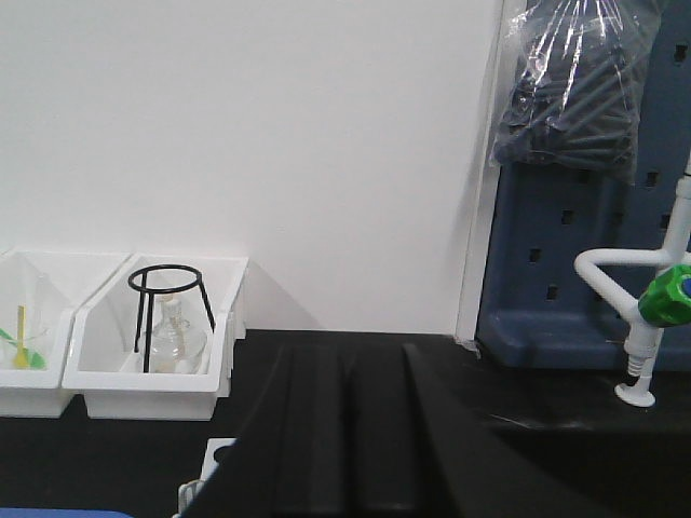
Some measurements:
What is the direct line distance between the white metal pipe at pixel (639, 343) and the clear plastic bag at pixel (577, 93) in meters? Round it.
0.30 meters.

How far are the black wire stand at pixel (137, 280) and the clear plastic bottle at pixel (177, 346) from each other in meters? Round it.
0.09 meters.

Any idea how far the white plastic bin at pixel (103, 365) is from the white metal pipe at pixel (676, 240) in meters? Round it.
0.65 meters.

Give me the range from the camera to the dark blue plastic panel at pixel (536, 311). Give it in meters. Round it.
0.76 meters.

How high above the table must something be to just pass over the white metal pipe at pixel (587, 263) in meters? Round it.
0.19 meters.

